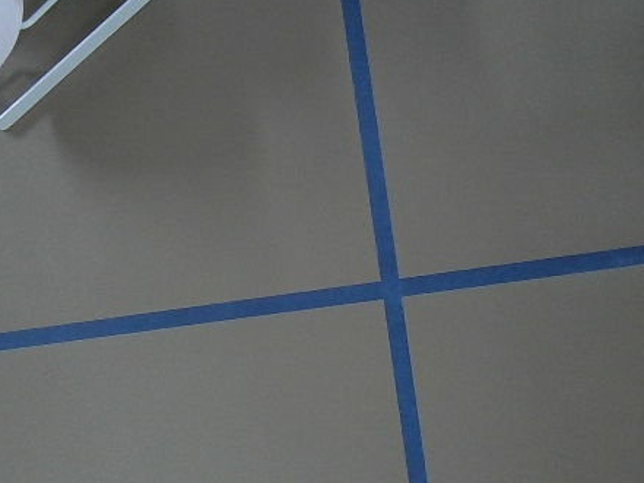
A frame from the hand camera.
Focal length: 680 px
distance from camera to pixel (x=145, y=350) = 14.9 inches.
pixel (x=643, y=308) depth = 14.4 inches.
pixel (x=449, y=191) range from camera = 14.7 inches.
true distance pixel (x=462, y=432) to pixel (x=145, y=407) = 7.0 inches.
estimated 3D distance, pixel (x=187, y=161) to pixel (x=643, y=308) = 10.2 inches.
camera depth of pixel (x=145, y=407) = 14.9 inches.
pixel (x=152, y=183) / pixel (x=449, y=191) distance = 6.5 inches.
